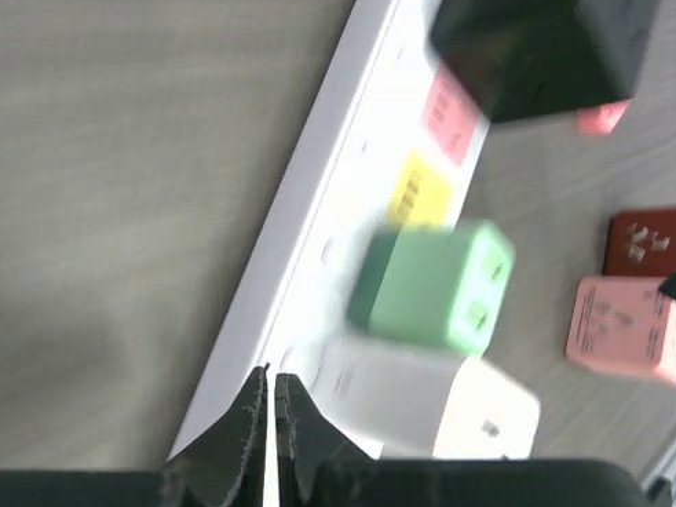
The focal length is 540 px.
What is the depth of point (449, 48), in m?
0.214
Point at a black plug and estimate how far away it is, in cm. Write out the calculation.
Pixel: (540, 44)
Endpoints: (437, 53), (645, 53)
Size in the image = 645 - 437 = 208 px
True size ~ 7.8 cm
Depth = focal length * true size / size in the image = 540 * 7.8 / 208 = 20.2 cm
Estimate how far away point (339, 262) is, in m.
0.194
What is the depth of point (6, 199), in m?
0.153
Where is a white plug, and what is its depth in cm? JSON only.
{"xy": [437, 402], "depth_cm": 15.3}
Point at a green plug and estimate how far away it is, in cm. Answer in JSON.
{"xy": [437, 285], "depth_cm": 17.5}
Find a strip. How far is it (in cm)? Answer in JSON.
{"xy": [313, 244], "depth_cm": 18.6}
